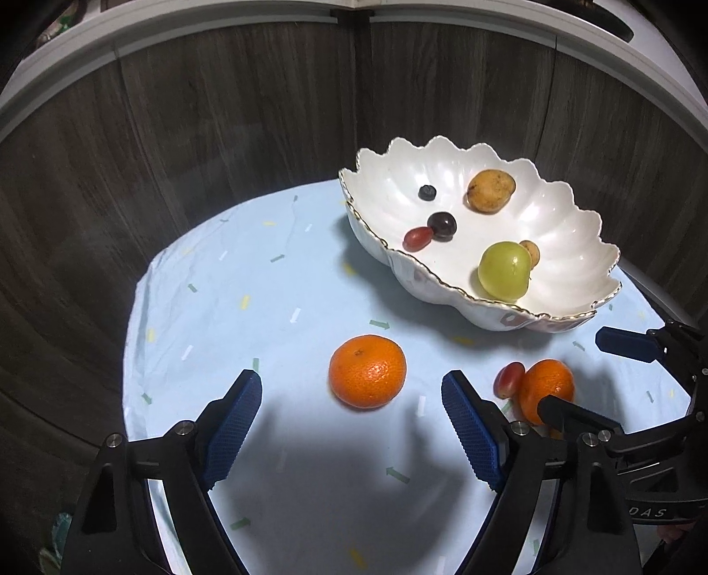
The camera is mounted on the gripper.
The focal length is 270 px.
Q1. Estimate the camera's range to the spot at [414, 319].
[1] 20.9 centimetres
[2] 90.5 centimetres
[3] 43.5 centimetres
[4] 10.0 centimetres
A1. 1

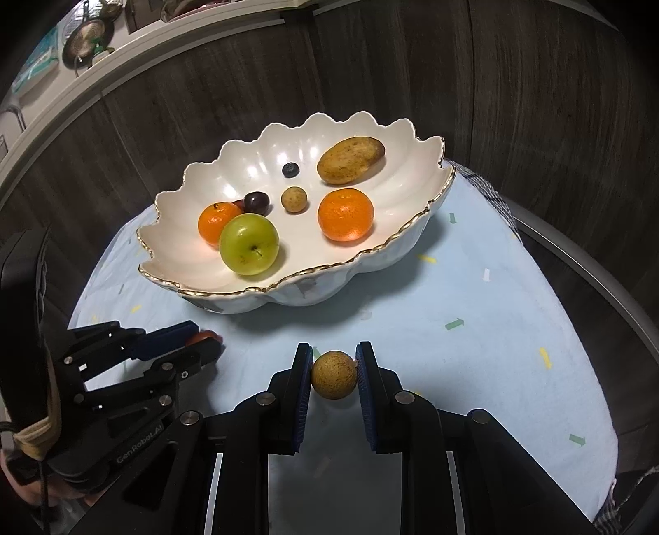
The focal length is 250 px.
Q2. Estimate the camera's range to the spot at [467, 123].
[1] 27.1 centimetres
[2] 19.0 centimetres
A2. 1

